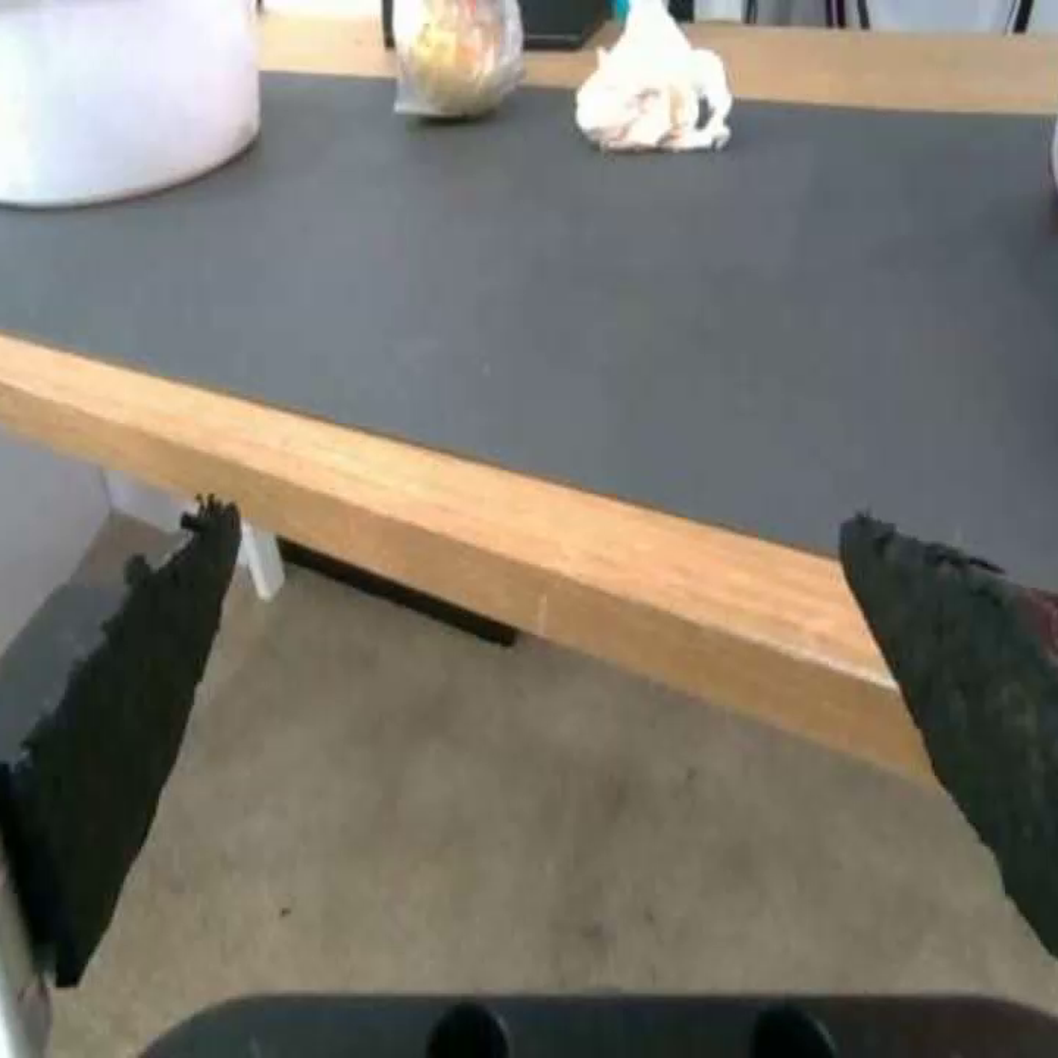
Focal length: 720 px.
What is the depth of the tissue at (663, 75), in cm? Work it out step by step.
True size ≈ 8.6 cm
Opposite edges: (590, 74), (728, 77)
Size in the image = √((728 - 590)² + (77 - 74)²) = 138 px
Distance from the camera = focal length · true size / size in the image = 720 · 8.6 / 138 = 44.9 cm
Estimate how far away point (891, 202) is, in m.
0.37
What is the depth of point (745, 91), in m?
0.53
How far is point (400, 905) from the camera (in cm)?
91.6
